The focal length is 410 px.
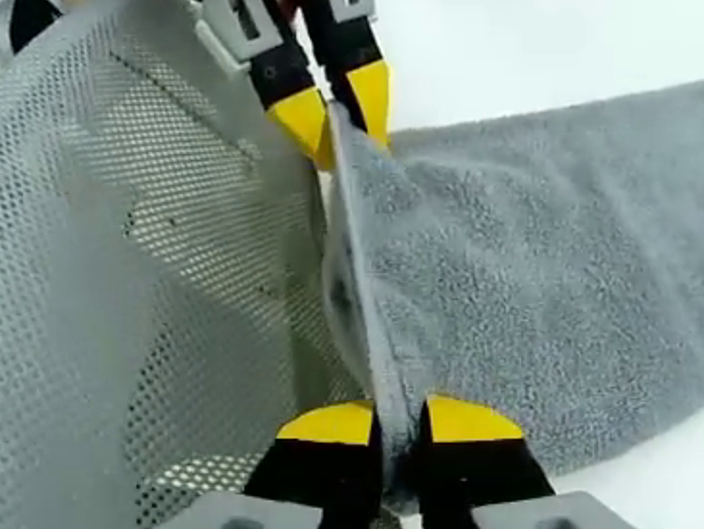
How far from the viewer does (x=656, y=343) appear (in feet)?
0.426

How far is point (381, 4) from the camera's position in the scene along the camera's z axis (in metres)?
0.390

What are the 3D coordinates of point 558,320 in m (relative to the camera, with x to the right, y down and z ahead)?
(0.080, 0.024, 0.144)

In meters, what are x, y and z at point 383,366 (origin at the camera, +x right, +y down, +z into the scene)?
(0.009, 0.030, 0.115)

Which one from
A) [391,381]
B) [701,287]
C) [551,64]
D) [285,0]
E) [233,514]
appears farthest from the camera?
[551,64]

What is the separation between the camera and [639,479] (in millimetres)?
120

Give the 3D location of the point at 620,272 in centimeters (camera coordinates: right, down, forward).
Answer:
(11.6, 0.6, 14.9)

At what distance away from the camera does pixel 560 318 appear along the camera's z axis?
0.145m

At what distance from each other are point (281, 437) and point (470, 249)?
0.111 meters

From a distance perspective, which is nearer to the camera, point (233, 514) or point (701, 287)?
point (233, 514)

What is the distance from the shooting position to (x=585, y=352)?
0.444ft

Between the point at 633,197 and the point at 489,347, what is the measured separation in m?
0.113

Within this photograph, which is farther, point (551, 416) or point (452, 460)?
point (551, 416)

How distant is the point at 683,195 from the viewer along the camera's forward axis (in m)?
0.162

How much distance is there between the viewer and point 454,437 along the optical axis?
86 mm

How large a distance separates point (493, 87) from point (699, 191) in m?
0.163

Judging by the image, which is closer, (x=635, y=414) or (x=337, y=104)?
(x=635, y=414)

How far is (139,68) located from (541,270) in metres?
0.223

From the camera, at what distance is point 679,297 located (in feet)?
0.447

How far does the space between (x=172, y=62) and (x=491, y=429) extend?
23.3 centimetres

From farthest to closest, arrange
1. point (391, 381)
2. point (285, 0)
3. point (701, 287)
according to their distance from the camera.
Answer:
point (285, 0) > point (701, 287) > point (391, 381)

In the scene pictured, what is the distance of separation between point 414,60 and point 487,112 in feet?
0.313

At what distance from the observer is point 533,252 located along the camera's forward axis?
16.1cm
